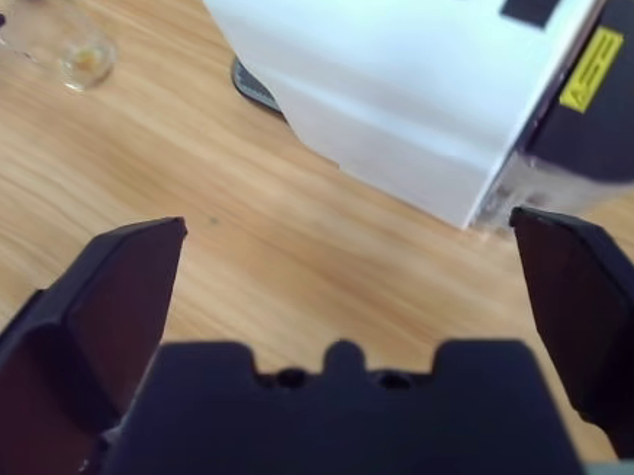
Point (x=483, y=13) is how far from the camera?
170 millimeters
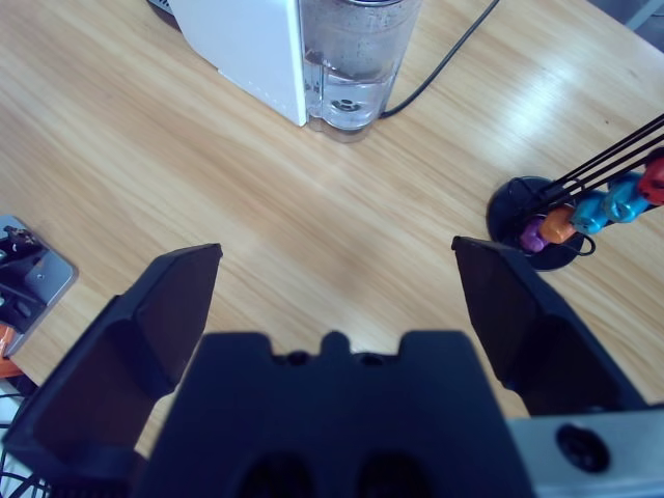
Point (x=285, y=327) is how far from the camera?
316 millimeters
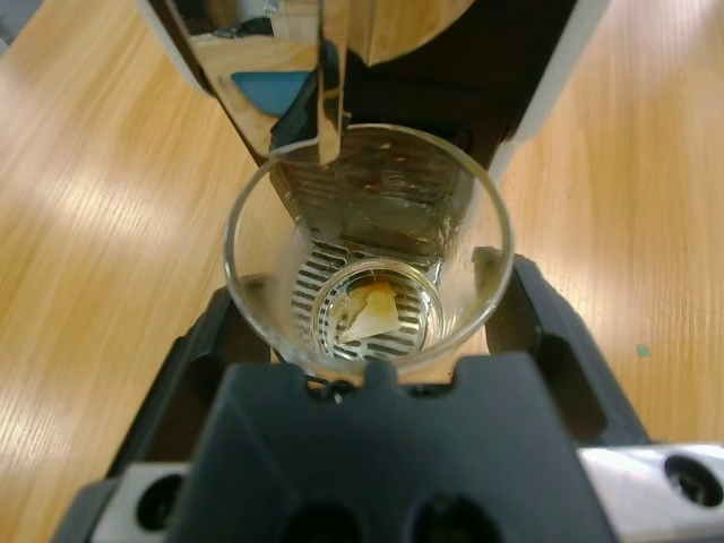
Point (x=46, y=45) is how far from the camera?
274 millimeters
